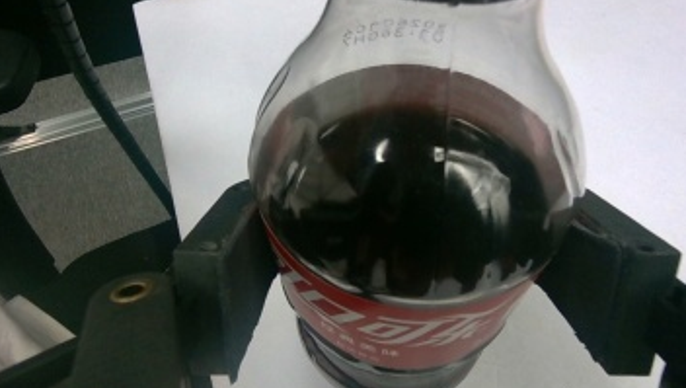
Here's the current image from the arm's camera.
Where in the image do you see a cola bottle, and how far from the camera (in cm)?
column 418, row 188, 6.6 cm
